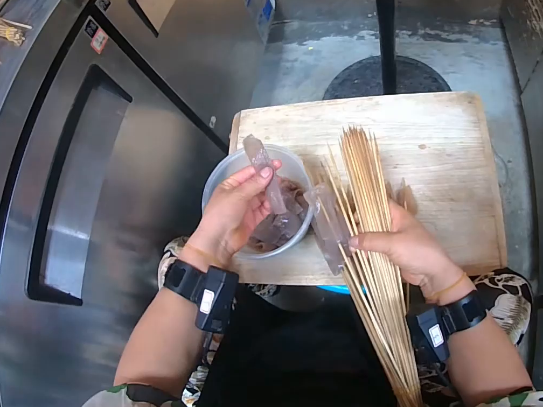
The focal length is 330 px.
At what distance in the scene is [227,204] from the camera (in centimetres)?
38.7

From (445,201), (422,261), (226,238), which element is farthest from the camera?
(445,201)

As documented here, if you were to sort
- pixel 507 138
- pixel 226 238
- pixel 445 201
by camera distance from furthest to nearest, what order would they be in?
pixel 507 138
pixel 445 201
pixel 226 238

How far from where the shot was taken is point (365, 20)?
0.983m

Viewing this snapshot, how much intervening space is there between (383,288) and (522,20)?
2.900 feet

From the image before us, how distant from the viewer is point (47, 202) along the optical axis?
347 mm

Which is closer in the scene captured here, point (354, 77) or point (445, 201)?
point (445, 201)

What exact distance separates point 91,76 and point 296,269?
0.433 metres

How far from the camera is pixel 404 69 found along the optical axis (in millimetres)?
935

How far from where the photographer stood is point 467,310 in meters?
0.296

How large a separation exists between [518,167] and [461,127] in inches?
19.83

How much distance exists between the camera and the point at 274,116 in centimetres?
62.9

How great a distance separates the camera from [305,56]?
112.8cm

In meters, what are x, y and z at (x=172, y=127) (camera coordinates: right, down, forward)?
(-0.187, -0.134, 0.584)

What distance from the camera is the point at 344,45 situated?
1067 mm

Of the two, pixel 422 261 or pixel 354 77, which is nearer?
pixel 422 261

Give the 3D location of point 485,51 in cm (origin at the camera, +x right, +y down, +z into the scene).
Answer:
(76.1, -54.5, 92.1)

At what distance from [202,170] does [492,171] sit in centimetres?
56.7

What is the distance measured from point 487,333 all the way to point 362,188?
0.756ft

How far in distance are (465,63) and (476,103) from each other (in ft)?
1.929

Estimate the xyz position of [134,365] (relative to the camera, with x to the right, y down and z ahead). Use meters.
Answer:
(-0.151, 0.173, 0.302)

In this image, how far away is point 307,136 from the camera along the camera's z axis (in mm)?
599
